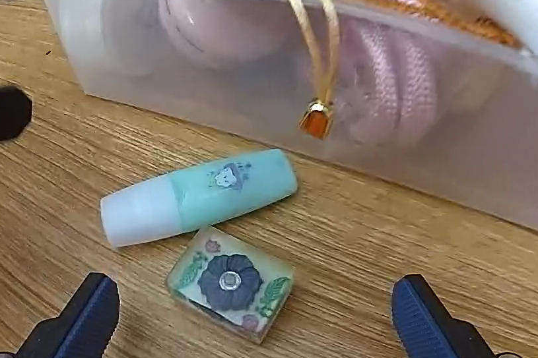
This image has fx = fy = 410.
<question>Is the white cap @ column 140, row 211 small enough across to fit a 4.4 centimeters opening? Return a boolean.</question>
<answer>True</answer>
<question>Estimate how far from the lens the dark flower @ column 228, row 283 is. No need to be exact. Reply in plain English.</question>
<answer>It's 12 centimeters away.</answer>
<question>What's the actual width across the dark flower @ column 228, row 283? No need to be exact. Reply in plain English.</question>
<answer>Somewhere near 2 centimeters.</answer>
